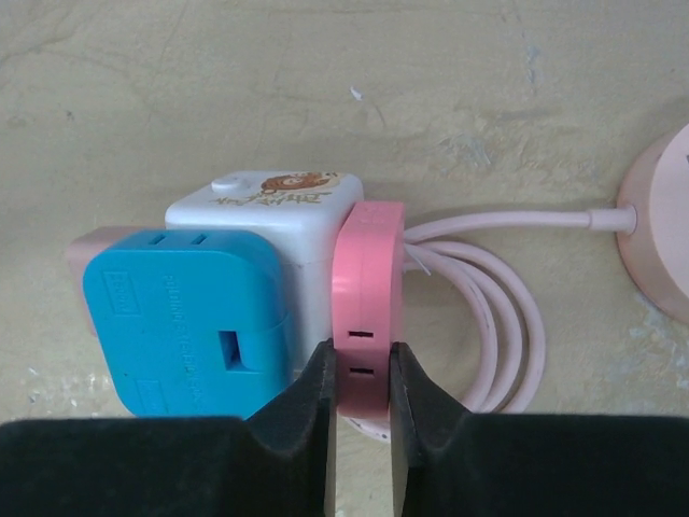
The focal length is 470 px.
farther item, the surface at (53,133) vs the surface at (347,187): The surface at (53,133).
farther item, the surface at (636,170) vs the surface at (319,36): The surface at (319,36).
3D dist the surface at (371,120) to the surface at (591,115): 10.8 cm.
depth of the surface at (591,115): 22.3 cm.
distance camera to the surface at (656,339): 20.9 cm.
